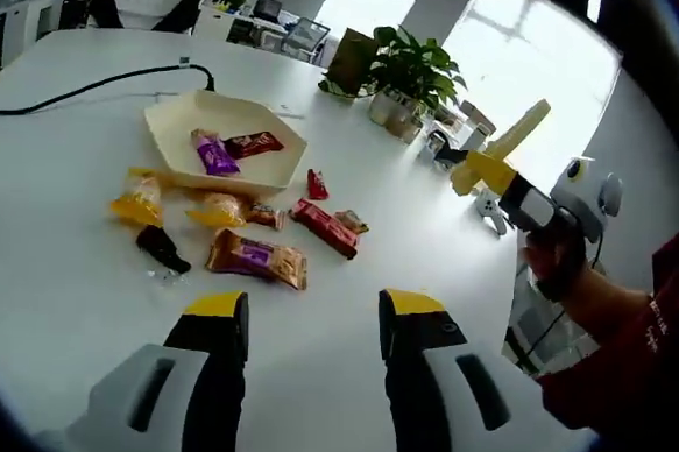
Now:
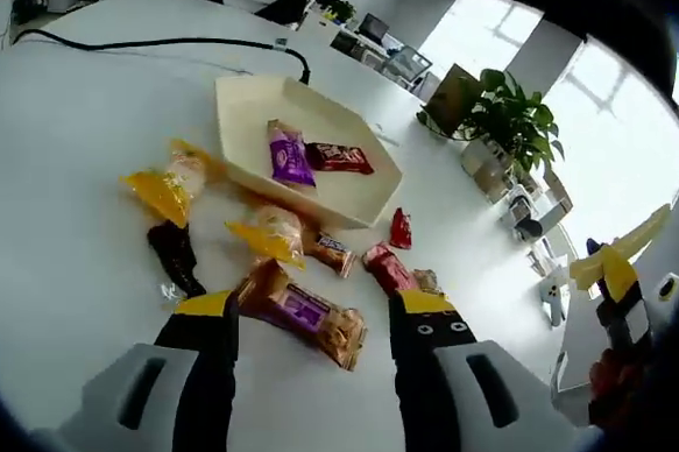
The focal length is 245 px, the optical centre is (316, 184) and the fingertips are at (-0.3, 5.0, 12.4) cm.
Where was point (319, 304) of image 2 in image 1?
[265, 247]
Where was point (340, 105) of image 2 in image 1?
[245, 100]
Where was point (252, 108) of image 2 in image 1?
[176, 125]
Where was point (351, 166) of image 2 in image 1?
[263, 147]
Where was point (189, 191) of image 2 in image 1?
[155, 202]
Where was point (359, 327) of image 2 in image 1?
[299, 258]
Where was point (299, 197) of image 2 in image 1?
[232, 181]
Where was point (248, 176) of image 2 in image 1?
[192, 178]
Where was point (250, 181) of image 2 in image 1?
[194, 181]
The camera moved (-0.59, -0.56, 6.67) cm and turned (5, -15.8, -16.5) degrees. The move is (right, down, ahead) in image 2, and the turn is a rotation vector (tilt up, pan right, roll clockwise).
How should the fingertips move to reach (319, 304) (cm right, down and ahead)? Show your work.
Same point in image 1: (265, 247)
Lens distortion: too large to triangulate
Depth ≈ 12.5 cm
Right of the camera ≈ 0.2 cm
Down from the camera ≈ 6.7 cm
From the fingertips = (right, down, depth) − fingertips = (0.2, 6.7, 12.5) − (-0.3, 5.0, 12.4) = (0.5, 1.7, 0.1) cm
Between the fingers? maybe
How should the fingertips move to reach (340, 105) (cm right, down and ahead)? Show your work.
Same point in image 1: (245, 100)
Lens distortion: too large to triangulate
Depth ≈ 30.9 cm
Right of the camera ≈ 3.2 cm
Down from the camera ≈ -10.4 cm
From the fingertips = (right, down, depth) − fingertips = (3.2, -10.4, 30.9) − (-0.3, 5.0, 12.4) = (3.5, -15.4, 18.5) cm
Between the fingers? no
